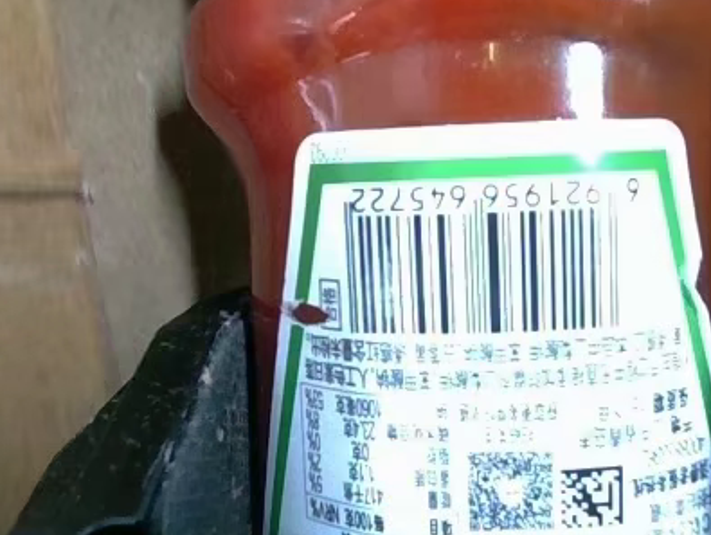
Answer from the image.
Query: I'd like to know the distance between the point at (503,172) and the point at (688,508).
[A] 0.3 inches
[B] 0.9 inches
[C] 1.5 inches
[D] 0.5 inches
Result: C
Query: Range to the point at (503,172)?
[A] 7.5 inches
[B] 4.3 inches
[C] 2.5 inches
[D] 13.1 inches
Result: C
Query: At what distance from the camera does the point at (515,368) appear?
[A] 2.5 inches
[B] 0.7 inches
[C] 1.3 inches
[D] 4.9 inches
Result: A
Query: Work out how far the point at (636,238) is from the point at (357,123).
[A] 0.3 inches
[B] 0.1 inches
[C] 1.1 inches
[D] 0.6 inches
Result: C
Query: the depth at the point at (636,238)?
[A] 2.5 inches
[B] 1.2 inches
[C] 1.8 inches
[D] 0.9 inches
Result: A
